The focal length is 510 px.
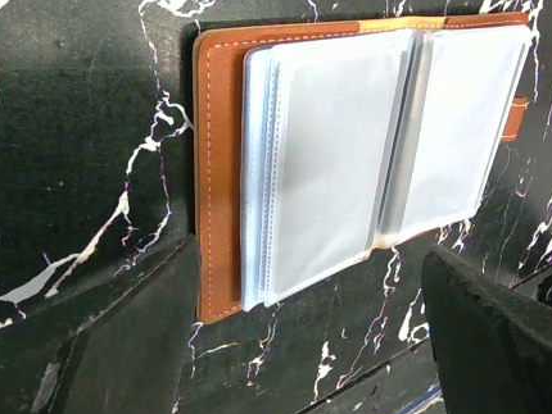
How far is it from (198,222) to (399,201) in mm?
89

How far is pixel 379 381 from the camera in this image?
31.4 cm

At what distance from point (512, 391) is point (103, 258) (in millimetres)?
115

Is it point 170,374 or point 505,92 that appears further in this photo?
point 505,92

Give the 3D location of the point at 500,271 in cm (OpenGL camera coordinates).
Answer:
(15.9, -4.6, -34.7)

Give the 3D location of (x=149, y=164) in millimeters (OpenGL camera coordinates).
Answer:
(-36, 12, -145)

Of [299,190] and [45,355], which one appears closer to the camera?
[45,355]

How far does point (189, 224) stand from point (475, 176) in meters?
0.139

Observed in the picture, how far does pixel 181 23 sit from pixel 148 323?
75 millimetres

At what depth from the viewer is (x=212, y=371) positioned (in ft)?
0.678

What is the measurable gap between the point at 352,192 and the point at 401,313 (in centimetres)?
12.7

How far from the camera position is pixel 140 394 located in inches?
4.15

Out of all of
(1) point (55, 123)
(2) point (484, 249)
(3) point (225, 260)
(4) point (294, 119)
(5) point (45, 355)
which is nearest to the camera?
(5) point (45, 355)

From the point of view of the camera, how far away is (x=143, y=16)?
0.124 metres

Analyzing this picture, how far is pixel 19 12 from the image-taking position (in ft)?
0.359

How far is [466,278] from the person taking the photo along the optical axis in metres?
0.108

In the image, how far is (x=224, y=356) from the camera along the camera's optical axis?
0.207 meters

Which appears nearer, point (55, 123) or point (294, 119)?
point (55, 123)

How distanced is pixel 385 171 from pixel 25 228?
12.3cm

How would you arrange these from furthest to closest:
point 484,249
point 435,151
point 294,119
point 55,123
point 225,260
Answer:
point 484,249 → point 435,151 → point 225,260 → point 294,119 → point 55,123

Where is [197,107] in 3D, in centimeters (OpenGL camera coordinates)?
(-2.1, 2.7, -13.9)

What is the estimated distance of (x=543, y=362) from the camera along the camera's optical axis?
0.067 m

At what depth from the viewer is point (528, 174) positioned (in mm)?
303
